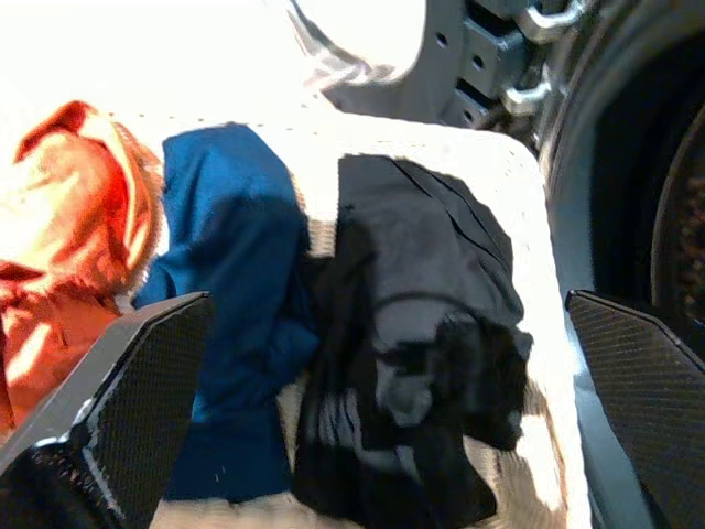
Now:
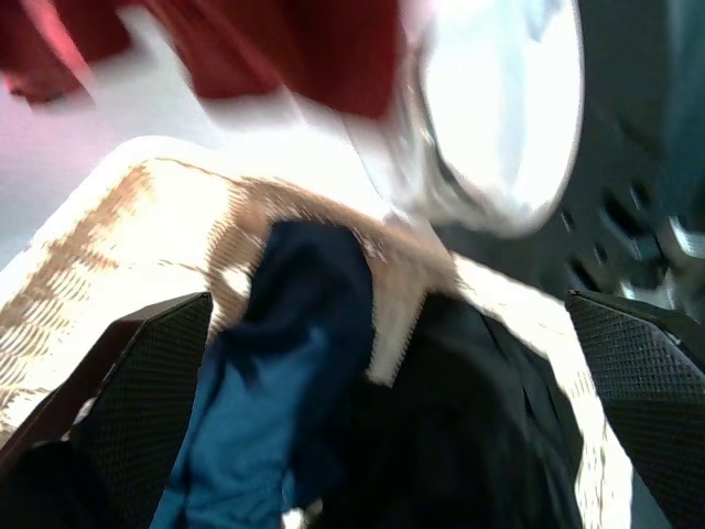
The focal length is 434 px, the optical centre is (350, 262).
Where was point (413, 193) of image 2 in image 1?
[291, 65]
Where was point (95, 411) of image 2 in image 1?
on the gripper
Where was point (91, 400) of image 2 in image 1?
on the gripper
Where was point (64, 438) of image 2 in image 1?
on the gripper
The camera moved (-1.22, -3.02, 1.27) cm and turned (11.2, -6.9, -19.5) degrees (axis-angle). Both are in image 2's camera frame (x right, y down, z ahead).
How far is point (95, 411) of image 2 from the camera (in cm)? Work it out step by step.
Match in image 1: it moves with the camera, so can't triangulate
Depth: about 6.4 cm
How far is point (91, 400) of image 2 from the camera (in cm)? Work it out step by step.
Match in image 1: it moves with the camera, so can't triangulate
Depth: about 6.4 cm
